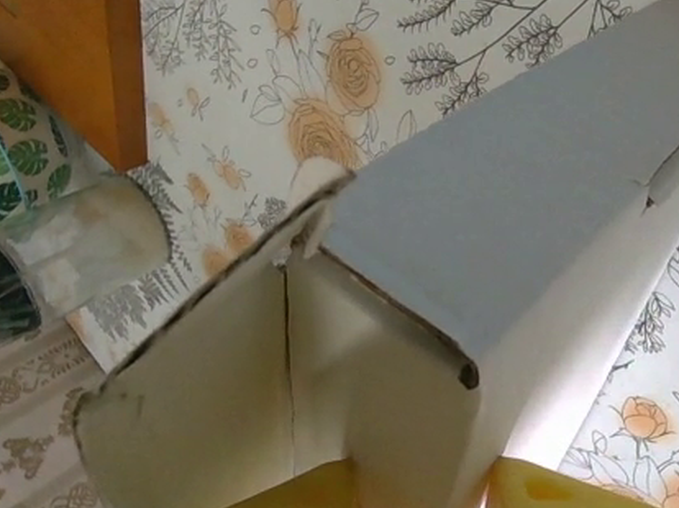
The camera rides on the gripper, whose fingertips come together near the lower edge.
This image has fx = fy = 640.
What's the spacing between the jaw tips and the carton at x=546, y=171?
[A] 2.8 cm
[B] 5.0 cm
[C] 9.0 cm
B
